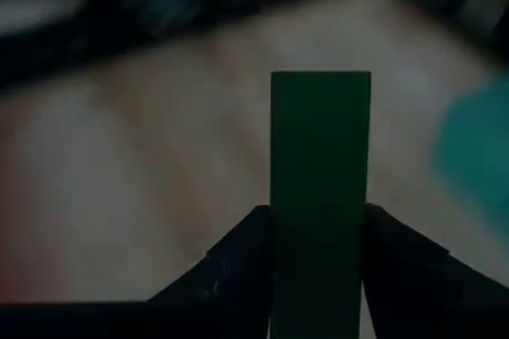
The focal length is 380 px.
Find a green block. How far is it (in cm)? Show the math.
Position in the image: (319, 201)
Opposite edges: (271, 211), (363, 212)
Size in the image = sqrt((363 - 271)^2 + (212 - 211)^2) = 92 px
Physical size ≈ 2.3 cm
Distance from the camera = focal length * physical size / size in the image = 380 * 2.3 / 92 = 9.5 cm
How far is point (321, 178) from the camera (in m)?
0.09
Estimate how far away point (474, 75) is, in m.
0.42
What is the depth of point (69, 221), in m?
0.30
